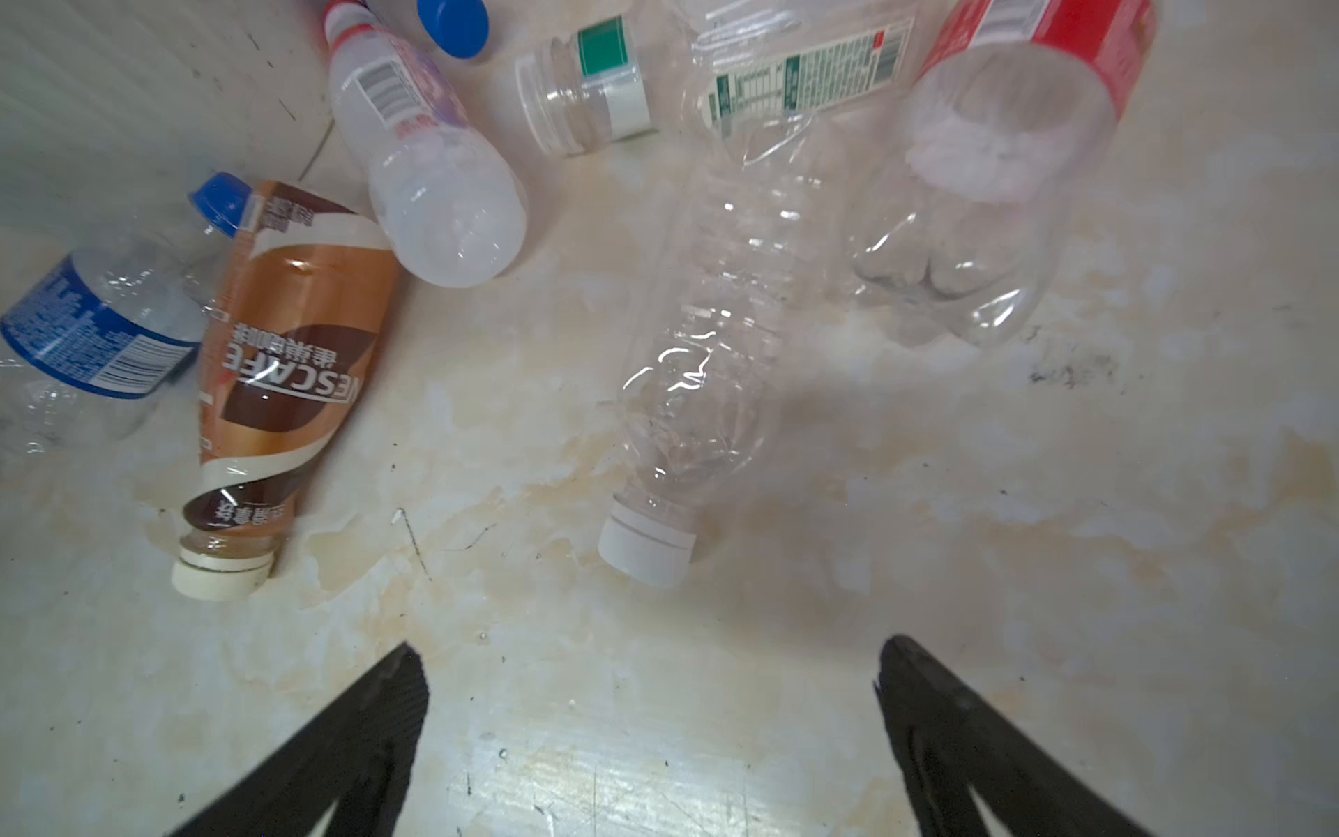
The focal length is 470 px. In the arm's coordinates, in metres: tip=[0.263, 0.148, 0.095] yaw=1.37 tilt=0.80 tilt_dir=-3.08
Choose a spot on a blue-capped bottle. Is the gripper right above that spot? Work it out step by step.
Blue-capped bottle: pixel (104, 326)
Spot straight below the gripper: (704, 614)
Gap right in the image: about -0.264 m
Gap up in the image: about 0.114 m
Image right, in the arm's axes = (cos(yaw), sin(yaw)) = (cos(1.37), sin(1.37)) = (0.199, 0.980)
Image up, in the arm's axes = (-sin(yaw), cos(yaw)) = (-0.980, 0.199)
Move = gap right * image right + gap up * image up = -0.264 * (0.199, 0.980) + 0.114 * (-0.980, 0.199) = (-0.164, -0.236) m
Target = tip + move = (0.263, 0.148) + (-0.164, -0.236) = (0.099, -0.088) m
Length of the move = sqrt((-0.164)^2 + (-0.236)^2) = 0.287 m
Lined up (within 0.02 m)? 0.287 >= 0.02, so no
